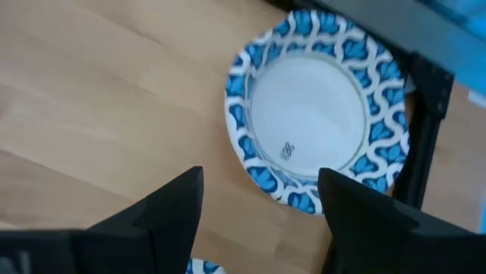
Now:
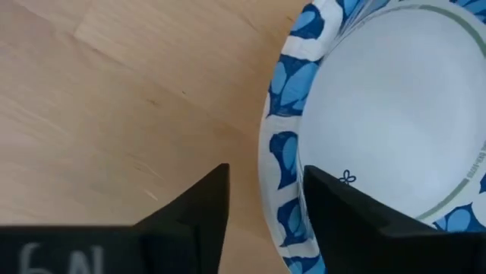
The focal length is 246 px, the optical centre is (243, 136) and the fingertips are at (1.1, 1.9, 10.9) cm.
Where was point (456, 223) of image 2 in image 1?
[360, 164]
